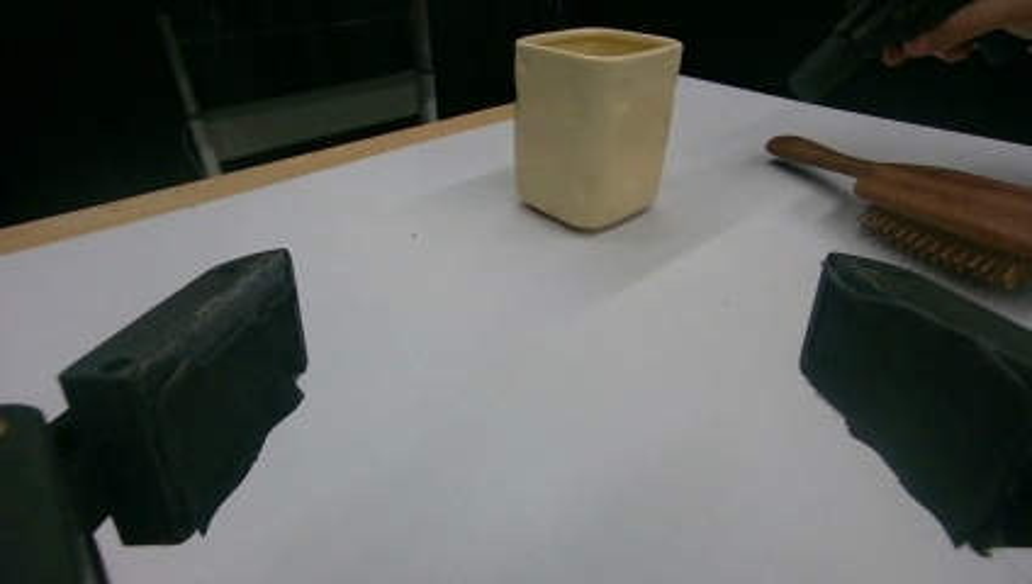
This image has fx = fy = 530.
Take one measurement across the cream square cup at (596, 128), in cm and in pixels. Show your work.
Real size ≈ 10.0 cm
Opposite edges: (514, 128), (670, 128)
Size in the image = 670 - 514 = 156 px
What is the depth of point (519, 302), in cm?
28.9
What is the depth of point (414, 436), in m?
0.21
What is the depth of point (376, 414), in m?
0.22
